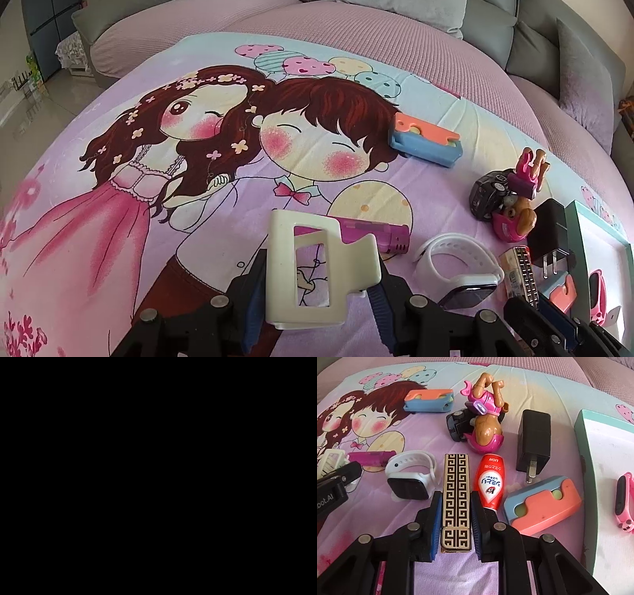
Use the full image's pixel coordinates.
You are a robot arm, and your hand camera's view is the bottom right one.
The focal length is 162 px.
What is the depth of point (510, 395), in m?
0.219
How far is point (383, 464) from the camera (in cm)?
17.7
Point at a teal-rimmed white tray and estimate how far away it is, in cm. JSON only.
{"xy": [582, 436], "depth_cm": 13.7}
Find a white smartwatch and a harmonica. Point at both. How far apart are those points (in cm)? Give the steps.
White smartwatch: pixel (412, 475), depth: about 13.2 cm
Harmonica: pixel (455, 499), depth: about 10.9 cm
Offset across the image: about 3.9 cm
Depth offset = 13.2 - 10.9 = 2.3 cm
Straight-line distance = sqrt(offset across the image^2 + depth offset^2) = sqrt(3.9^2 + 2.3^2) = 4.5 cm
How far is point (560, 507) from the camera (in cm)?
10.7
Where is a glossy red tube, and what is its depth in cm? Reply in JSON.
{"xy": [490, 481], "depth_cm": 13.5}
